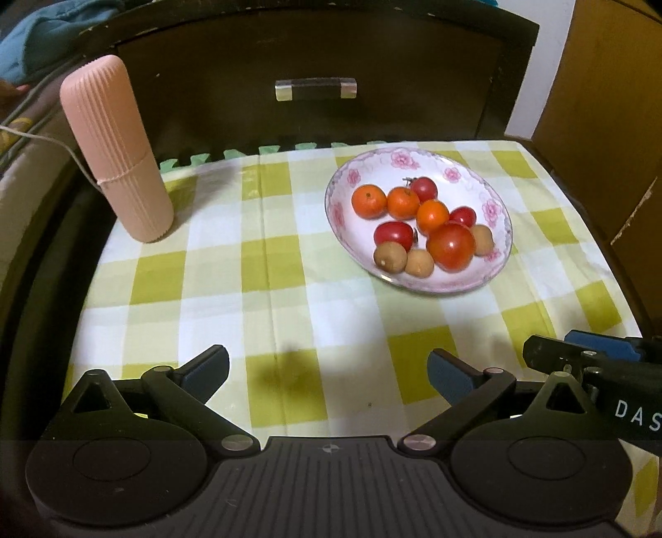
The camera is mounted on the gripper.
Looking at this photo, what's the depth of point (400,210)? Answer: It's about 276 mm away.
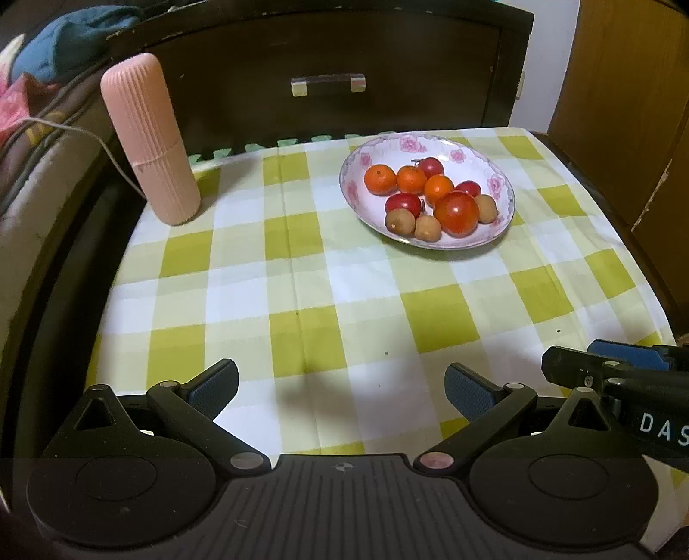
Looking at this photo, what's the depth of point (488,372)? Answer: It's about 226 mm away.
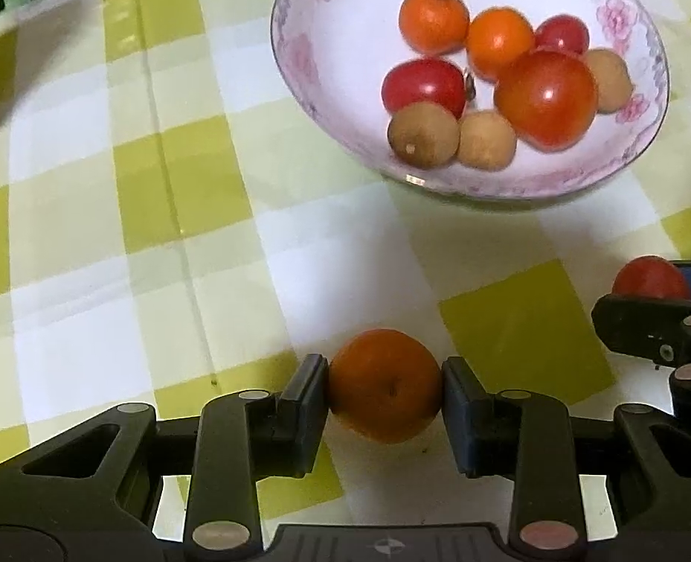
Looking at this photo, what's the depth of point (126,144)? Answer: It's about 230 mm away.
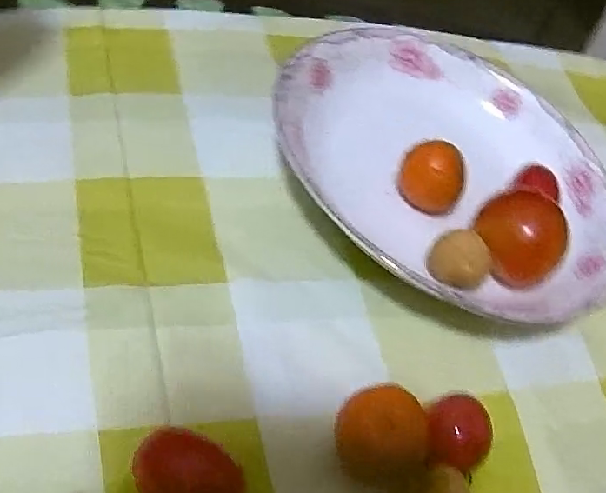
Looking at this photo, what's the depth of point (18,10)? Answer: It's about 319 mm away.
